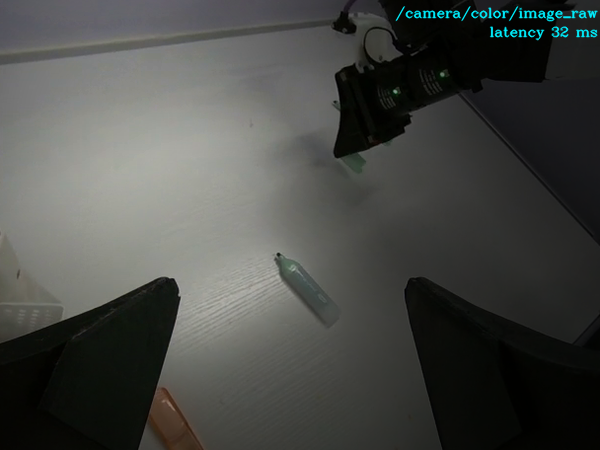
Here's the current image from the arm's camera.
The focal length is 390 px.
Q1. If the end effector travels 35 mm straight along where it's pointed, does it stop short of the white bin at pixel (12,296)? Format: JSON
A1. {"value": true}

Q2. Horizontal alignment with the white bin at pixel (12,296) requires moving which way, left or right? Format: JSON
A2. {"value": "left"}

